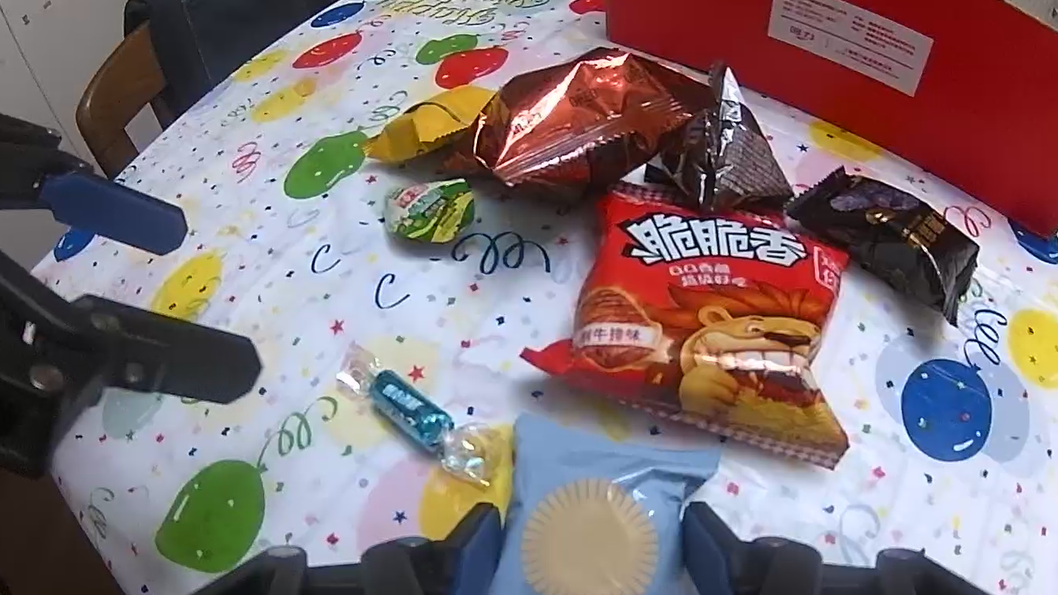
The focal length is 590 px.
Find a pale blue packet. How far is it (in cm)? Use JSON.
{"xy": [592, 554], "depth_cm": 13.5}
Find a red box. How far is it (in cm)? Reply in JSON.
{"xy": [868, 50], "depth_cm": 22.6}
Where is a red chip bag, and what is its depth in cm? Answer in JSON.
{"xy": [710, 325], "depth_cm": 16.7}
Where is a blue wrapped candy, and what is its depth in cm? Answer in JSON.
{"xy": [415, 412], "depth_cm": 17.5}
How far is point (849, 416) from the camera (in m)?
0.187
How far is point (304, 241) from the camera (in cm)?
23.2
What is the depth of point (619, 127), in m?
0.188
